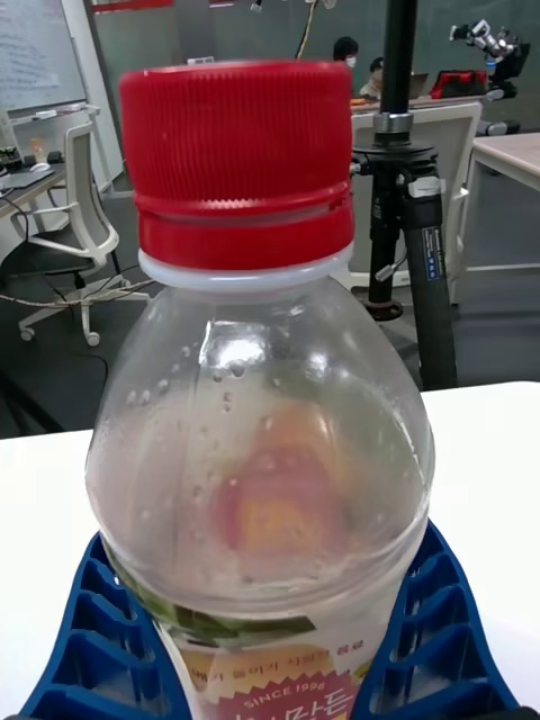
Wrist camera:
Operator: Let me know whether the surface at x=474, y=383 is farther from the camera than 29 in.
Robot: Yes.
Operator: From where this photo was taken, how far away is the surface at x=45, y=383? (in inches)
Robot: 74.3 in.
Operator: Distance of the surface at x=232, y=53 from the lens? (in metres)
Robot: 5.567 m.
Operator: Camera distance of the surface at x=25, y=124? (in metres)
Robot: 2.851 m.
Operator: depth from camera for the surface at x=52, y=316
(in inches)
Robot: 95.6 in.
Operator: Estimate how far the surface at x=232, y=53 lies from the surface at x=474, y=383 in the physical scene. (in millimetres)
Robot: 5784 mm.
